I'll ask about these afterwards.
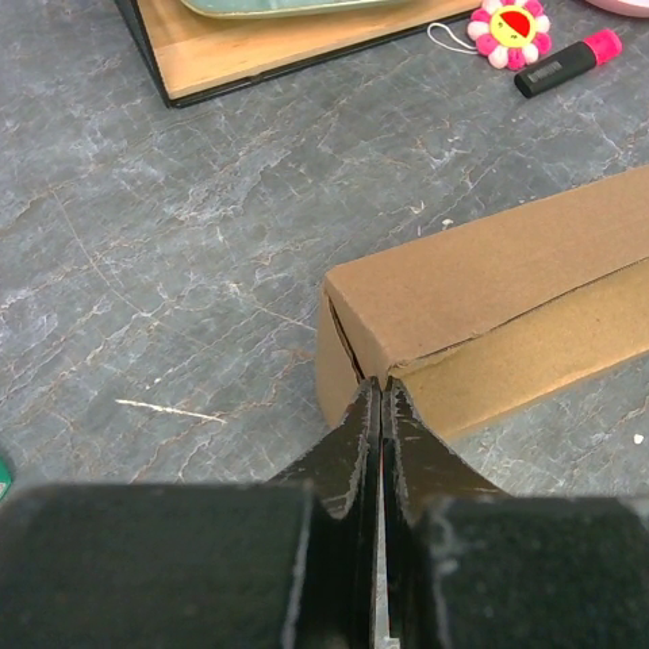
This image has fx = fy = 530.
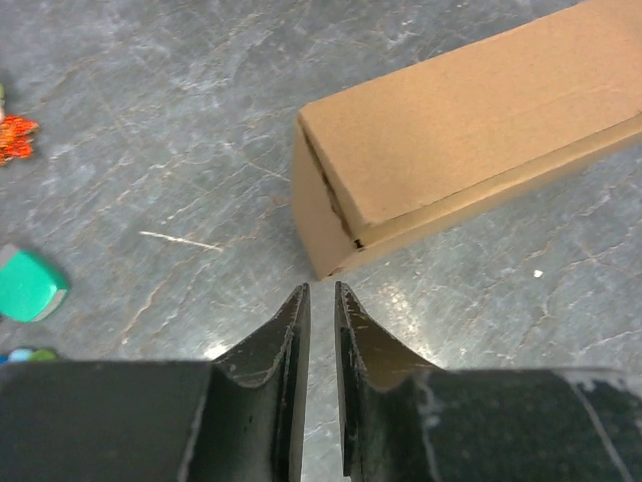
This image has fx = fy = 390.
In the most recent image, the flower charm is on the left.
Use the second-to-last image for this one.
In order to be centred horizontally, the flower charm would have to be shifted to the left.
